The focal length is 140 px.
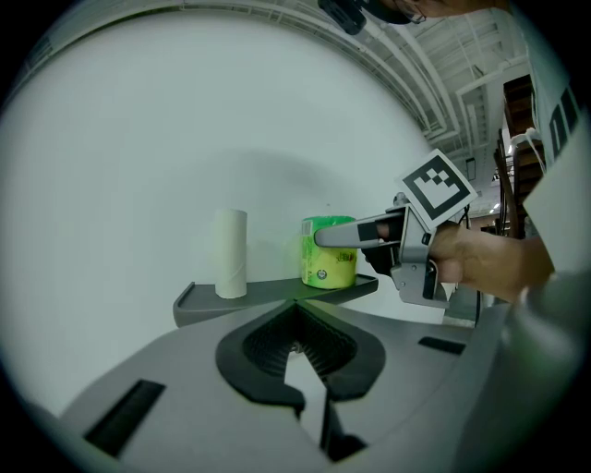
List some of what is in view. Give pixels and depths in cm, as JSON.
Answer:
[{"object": "tube", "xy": [230, 253], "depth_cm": 14.7}, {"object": "roll", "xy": [328, 254], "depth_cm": 18.6}]

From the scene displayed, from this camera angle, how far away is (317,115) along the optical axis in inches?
11.74

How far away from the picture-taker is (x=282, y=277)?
0.237 m

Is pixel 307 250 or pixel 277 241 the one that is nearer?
pixel 307 250

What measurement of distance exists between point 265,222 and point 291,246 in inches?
2.45

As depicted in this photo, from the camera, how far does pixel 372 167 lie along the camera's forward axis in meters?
0.375

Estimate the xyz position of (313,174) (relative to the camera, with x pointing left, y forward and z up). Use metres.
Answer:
(-0.040, 0.277, 0.127)

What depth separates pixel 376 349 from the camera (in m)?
0.045

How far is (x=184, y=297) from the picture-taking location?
0.122m

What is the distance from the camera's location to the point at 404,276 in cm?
13.0

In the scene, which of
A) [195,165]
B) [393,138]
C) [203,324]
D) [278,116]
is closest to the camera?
[203,324]

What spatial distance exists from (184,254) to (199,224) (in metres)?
0.049

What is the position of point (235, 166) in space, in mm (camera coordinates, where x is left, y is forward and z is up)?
(99, 212, 114)

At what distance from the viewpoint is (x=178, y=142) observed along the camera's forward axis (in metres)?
0.169

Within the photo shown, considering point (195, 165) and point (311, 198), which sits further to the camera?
point (311, 198)

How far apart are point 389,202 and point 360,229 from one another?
0.358 metres

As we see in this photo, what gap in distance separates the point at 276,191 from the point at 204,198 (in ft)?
0.393

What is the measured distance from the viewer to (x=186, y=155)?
176mm
